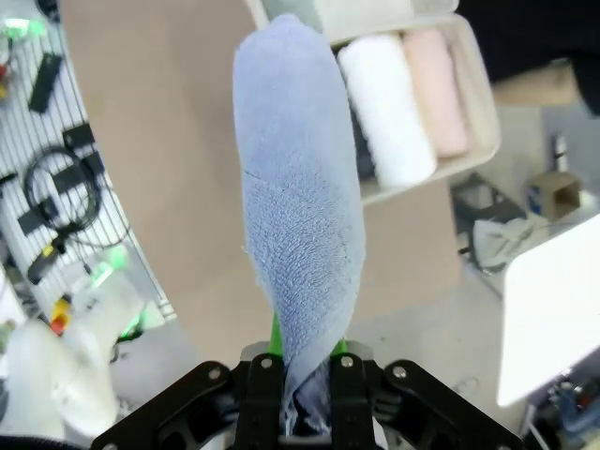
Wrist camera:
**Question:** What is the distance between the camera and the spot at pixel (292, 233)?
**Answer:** about 4.9 inches

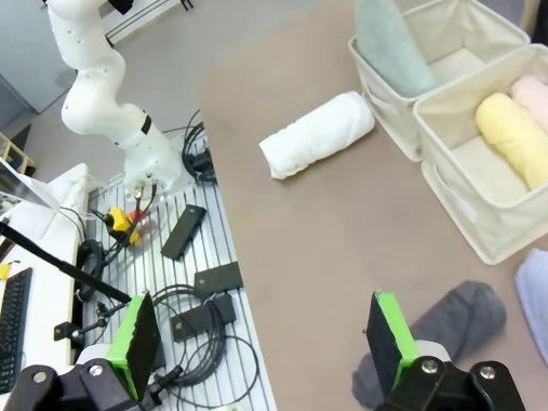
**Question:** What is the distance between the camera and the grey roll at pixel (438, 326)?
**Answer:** about 17.0 inches

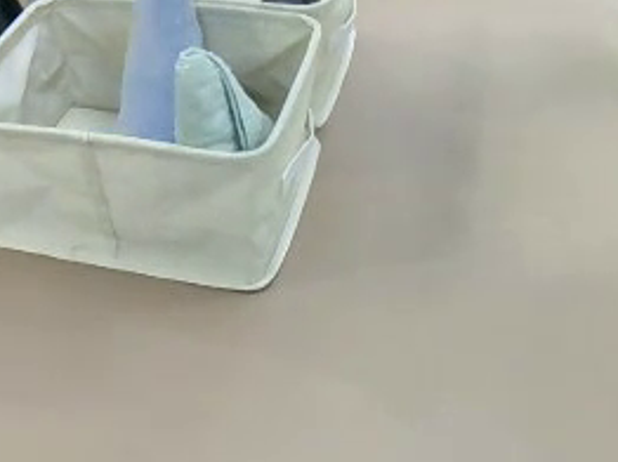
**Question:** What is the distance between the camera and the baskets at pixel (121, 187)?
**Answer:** about 25.7 inches

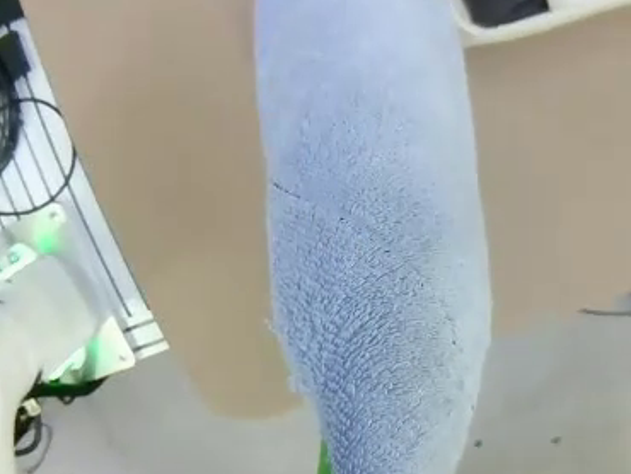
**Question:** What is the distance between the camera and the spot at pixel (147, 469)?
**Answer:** about 69.0 inches

